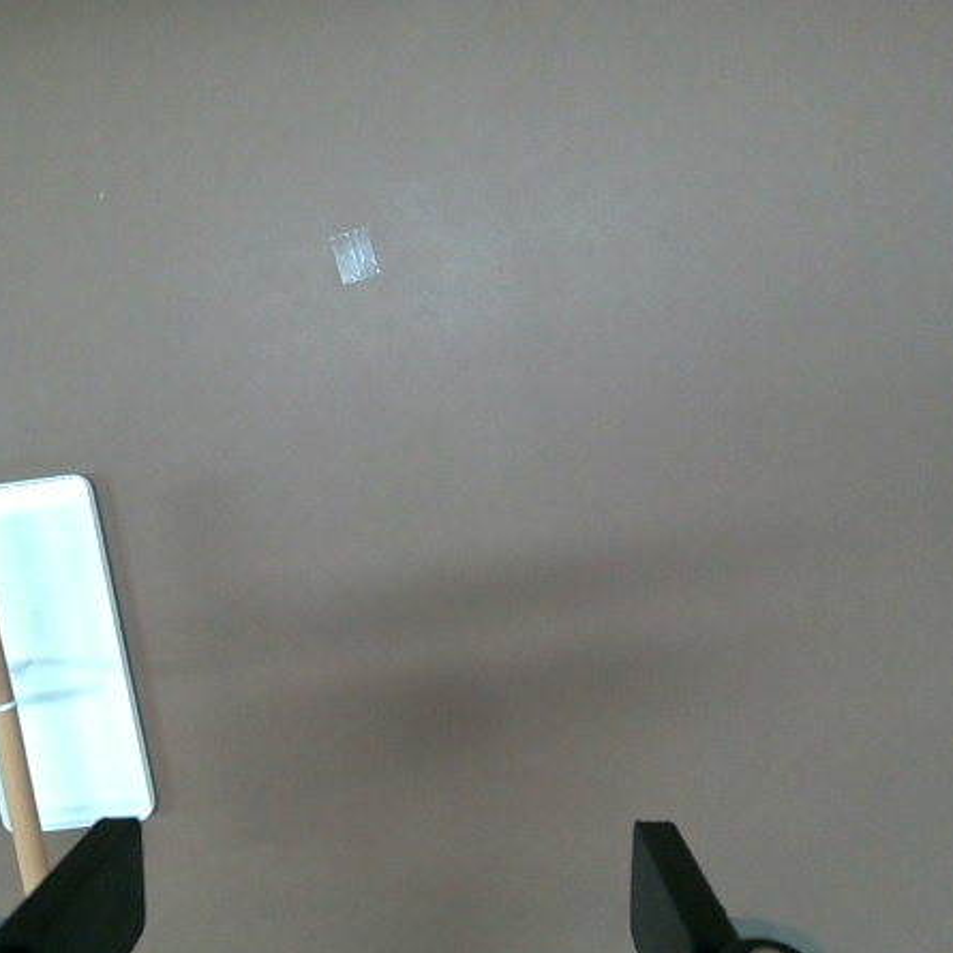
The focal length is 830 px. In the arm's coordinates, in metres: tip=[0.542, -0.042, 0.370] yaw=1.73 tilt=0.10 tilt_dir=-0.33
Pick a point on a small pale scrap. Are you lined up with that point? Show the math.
Small pale scrap: pixel (354, 251)
Spot straight below the gripper: (454, 518)
Gap right in the picture ≈ -0.060 m
Gap up in the picture ≈ 0.169 m
Picture right, in the arm's axes = (cos(yaw), sin(yaw)) = (cos(1.73), sin(1.73)) = (-0.159, 0.987)
Picture up, in the arm's axes = (-sin(yaw), cos(yaw)) = (-0.987, -0.159)
Move = gap right × picture right + gap up × picture up = -0.060 × (-0.159, 0.987) + 0.169 × (-0.987, -0.159) = (-0.157, -0.086) m
Goal = tip + move = (0.542, -0.042) + (-0.157, -0.086) = (0.385, -0.128) m
Length of the move = √((-0.157)² + (-0.086)²) = 0.179 m
Lined up (within 0.02 m)? 0.179 ≥ 0.02, so no
